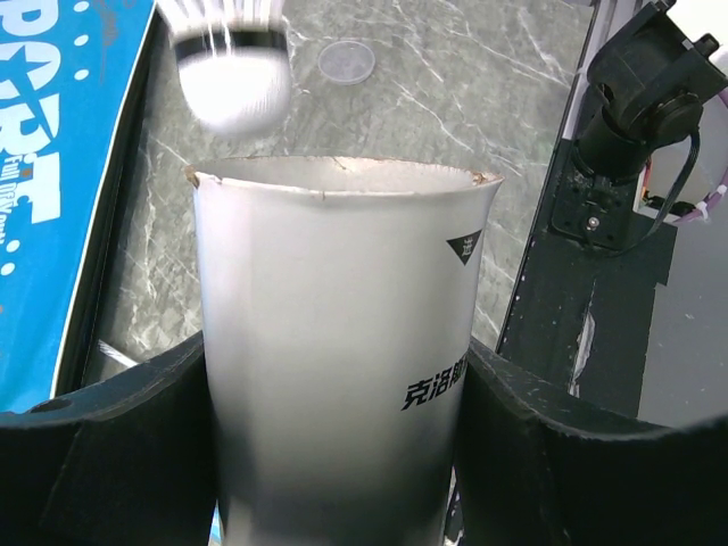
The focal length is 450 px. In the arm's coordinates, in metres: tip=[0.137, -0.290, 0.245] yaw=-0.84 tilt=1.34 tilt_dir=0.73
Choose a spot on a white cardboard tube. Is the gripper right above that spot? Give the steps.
White cardboard tube: pixel (341, 341)
Where the gripper would land: (359, 425)
Gap right in the picture ~ 0.004 m
Gap up in the picture ~ -0.027 m, ignoring height (the point only appears above the landing spot because of the viewpoint)
Picture right, in the arm's axes = (cos(yaw), sin(yaw)) = (cos(-0.84), sin(-0.84)) = (0.667, -0.745)
Picture up, in the arm's axes = (-sin(yaw), cos(yaw)) = (0.745, 0.667)
Move = gap right * picture right + gap up * picture up = 0.004 * (0.667, -0.745) + (-0.027) * (0.745, 0.667) = (-0.017, -0.021) m
Target = tip + move = (0.137, -0.290) + (-0.017, -0.021) = (0.120, -0.311) m
Distance to move = sqrt((-0.017)**2 + (-0.021)**2) = 0.027 m
Lined up (within 0.02 m)? 0.027 >= 0.02, so no
